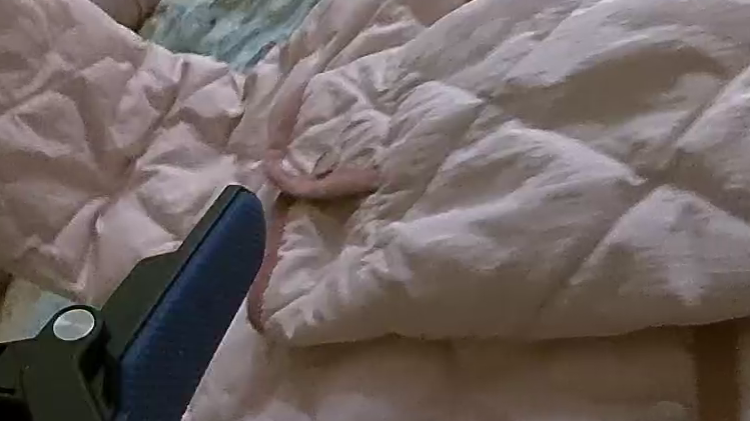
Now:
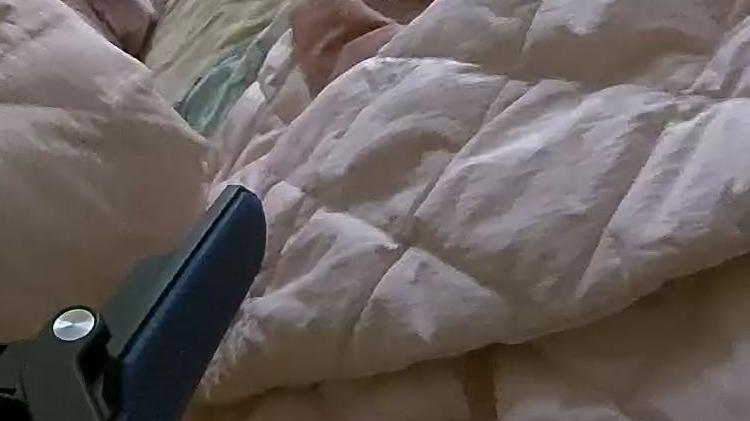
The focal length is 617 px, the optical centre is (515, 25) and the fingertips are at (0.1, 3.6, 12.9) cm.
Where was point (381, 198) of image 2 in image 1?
[609, 120]
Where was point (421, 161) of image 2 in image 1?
[676, 83]
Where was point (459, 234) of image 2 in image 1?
[748, 175]
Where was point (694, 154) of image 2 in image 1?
out of view
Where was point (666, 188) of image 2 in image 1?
out of view
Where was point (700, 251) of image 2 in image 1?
out of view
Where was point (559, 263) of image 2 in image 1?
out of view
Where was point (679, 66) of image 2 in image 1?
out of view
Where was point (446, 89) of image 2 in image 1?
[712, 4]
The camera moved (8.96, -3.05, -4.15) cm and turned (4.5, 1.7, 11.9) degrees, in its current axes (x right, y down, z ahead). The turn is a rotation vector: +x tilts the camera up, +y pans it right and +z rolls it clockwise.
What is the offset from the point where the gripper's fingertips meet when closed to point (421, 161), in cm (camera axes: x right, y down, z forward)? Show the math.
Match in image 1: (676, 83)
Lens distortion: small
With the camera's turn undone = (676, 83) rotated by (-4.5, -1.7, -11.9) degrees = (671, 99)
Shift in x = 671 - 421 = 250 px
Pixels from centre = 671 - 515 = 156 px
Depth = (focal length · move right - pixels from centre · move ahead) / shift = (617 · 8.96 - 156 · (-4.15)) / 250 = (5528.32 - (-647.4)) / 250 = 6175.72 / 250 = 24.7 cm
Right of the camera ≈ -3.9 cm
Down from the camera ≈ 5.6 cm
From the fingertips = (right, down, depth) - fingertips = (-3.9, 5.6, 24.7) - (0.1, 3.6, 12.9) = (-4.0, 2.0, 11.8) cm
Between the fingers? no
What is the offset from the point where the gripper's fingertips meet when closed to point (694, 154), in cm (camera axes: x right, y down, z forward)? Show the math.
Match in image 1: out of view, so can't triangulate
Depth by eye ≈ 17.6 cm
Right of the camera ≈ 5.3 cm
Down from the camera ≈ 3.8 cm
From the fingertips = (right, down, depth) - fingertips = (5.3, 3.8, 17.6) - (0.1, 3.6, 12.9) = (5.2, 0.2, 4.7) cm
Between the fingers? no
